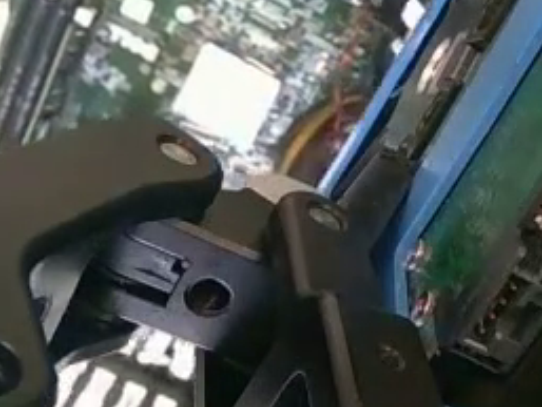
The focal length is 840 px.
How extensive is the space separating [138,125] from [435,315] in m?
0.048

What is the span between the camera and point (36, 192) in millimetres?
95

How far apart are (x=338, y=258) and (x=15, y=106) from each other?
419mm

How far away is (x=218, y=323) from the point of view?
0.372 ft

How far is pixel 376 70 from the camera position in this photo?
0.423m

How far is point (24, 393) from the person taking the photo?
7.1 centimetres

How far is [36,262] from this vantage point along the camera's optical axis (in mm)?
88

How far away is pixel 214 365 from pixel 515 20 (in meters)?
0.071

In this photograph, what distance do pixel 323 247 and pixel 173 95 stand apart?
0.382 m

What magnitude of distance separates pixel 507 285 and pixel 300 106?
376 millimetres

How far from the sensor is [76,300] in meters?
0.111

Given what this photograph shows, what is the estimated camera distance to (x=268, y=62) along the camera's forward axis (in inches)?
18.48

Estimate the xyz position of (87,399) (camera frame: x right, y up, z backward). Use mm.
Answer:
(-108, -118, -517)

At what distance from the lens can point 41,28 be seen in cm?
47.9

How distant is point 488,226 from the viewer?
0.112 m

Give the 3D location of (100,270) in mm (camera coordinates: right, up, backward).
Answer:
(-21, -9, -110)

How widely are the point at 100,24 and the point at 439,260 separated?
1.269 feet

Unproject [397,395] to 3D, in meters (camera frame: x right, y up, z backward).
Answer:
(0.013, -0.020, -0.085)
